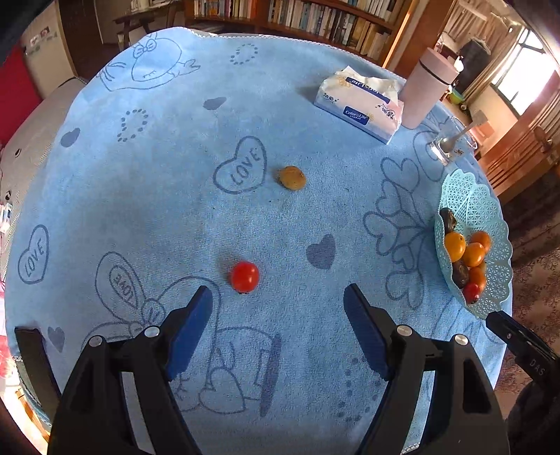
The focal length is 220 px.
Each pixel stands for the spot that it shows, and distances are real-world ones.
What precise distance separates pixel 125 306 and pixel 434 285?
0.354m

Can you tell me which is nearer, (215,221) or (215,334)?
(215,334)

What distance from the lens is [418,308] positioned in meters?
0.202

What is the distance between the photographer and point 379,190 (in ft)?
0.815

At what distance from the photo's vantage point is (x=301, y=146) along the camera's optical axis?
0.252m

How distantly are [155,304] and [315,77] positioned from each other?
0.413 meters

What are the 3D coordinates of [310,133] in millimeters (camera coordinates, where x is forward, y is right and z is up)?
(261, 42, 128)

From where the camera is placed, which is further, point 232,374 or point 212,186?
point 212,186

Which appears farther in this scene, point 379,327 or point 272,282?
point 272,282

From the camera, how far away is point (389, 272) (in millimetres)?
215

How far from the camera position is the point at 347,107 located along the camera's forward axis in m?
0.256

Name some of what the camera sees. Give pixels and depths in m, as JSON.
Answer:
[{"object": "tissue pack", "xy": [356, 102], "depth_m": 0.246}, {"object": "small yellow-brown fruit", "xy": [292, 177], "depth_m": 0.218}, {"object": "pink flask", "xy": [425, 91], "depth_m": 0.230}, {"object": "loose red tomato", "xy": [244, 276], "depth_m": 0.177}]

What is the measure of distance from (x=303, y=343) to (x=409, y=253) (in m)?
0.162

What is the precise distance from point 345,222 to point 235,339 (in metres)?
0.165

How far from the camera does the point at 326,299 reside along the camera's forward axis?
198 mm

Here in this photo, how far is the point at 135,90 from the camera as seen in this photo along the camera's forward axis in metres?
0.231

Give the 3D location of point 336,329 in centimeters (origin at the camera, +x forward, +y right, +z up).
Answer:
(18.9, 5.7, -9.6)

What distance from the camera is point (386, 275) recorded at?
0.699 feet
